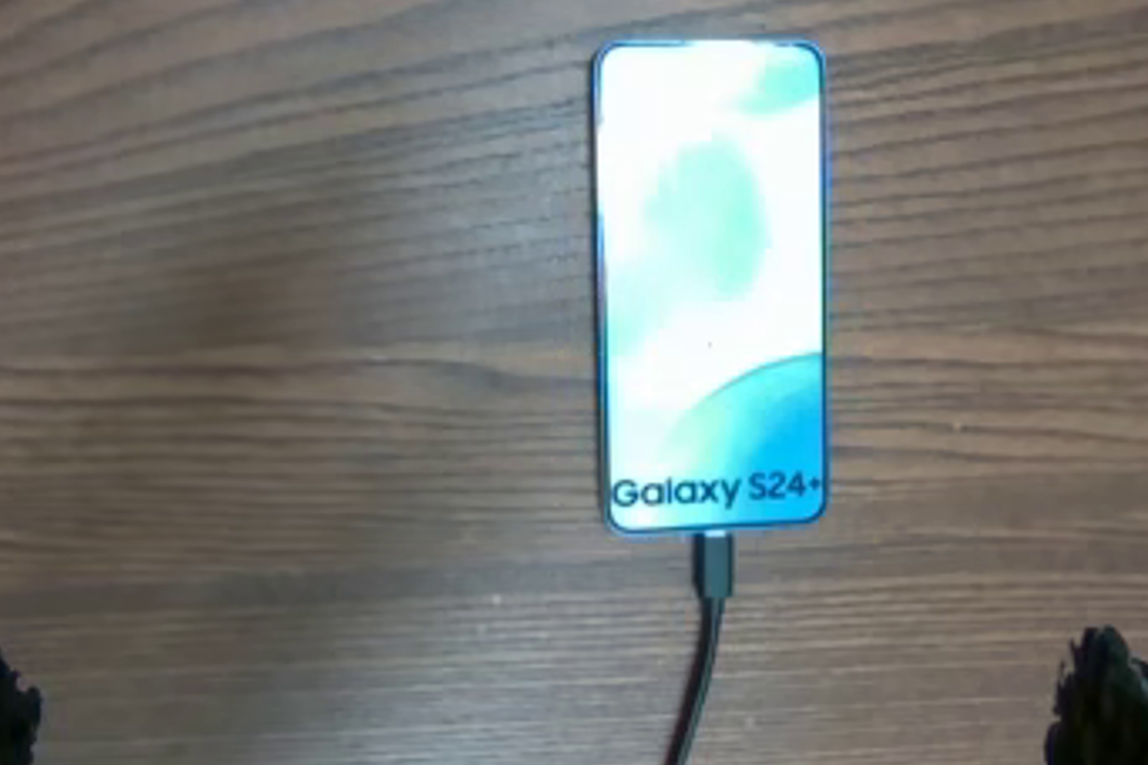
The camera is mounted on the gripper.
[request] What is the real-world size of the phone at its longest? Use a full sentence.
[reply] Lengthwise, the phone comes in at around 6.2 inches.
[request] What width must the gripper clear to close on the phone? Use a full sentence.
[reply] For the phone, the width is 2.9 inches.
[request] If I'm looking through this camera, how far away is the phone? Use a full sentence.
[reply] The photo places the phone at a depth of 13.6 inches.
